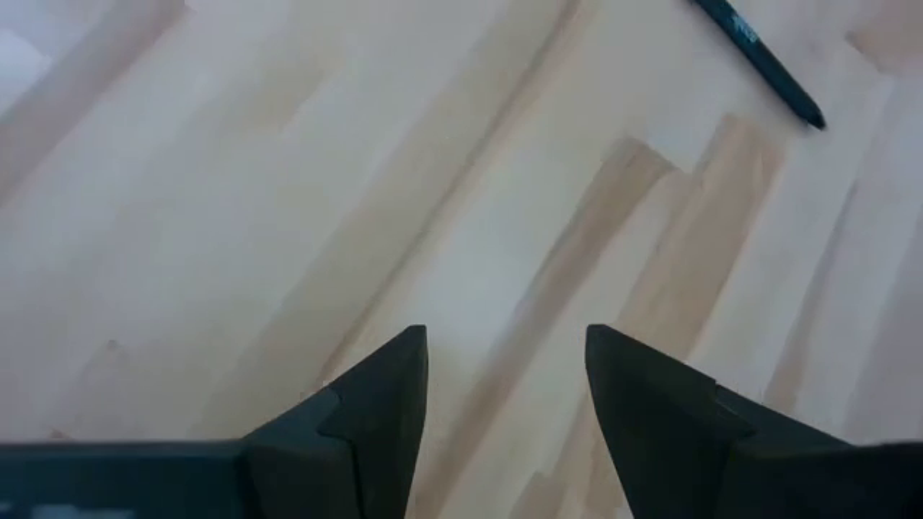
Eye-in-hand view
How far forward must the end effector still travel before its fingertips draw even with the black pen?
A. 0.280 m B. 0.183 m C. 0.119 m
B
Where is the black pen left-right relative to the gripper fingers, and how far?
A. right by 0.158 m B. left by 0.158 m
A
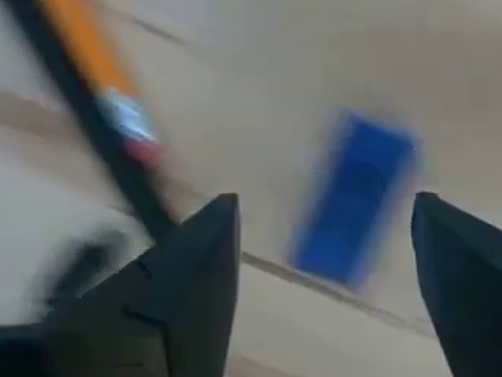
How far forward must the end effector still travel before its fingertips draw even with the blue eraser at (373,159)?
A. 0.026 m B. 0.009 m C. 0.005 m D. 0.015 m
A
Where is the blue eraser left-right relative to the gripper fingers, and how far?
Right by 0.011 m.
